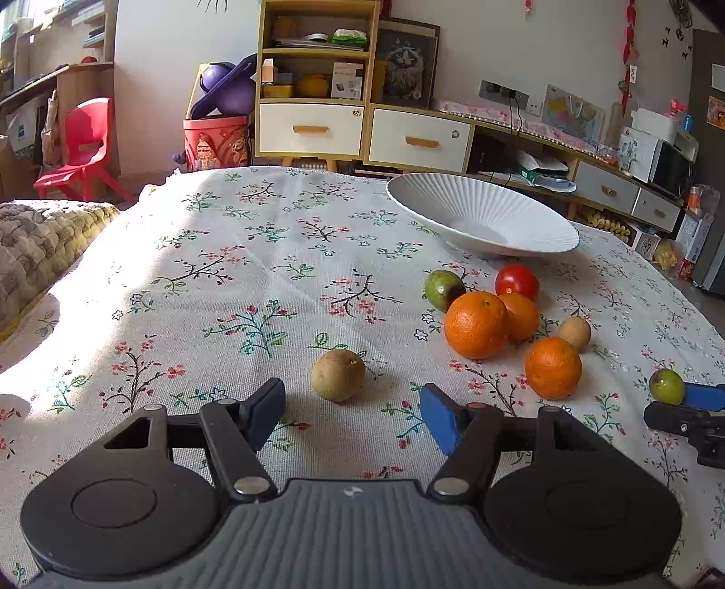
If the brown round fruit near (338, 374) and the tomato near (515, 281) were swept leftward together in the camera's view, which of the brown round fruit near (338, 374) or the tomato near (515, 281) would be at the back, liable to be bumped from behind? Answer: the tomato
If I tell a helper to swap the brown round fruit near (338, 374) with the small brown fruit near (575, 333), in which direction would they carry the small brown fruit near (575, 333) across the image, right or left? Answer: left
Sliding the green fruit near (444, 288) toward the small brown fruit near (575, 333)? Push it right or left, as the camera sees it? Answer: right
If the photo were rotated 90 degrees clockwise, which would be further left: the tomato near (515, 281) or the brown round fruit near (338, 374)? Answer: the brown round fruit
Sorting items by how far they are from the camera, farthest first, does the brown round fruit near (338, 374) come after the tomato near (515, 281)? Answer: yes
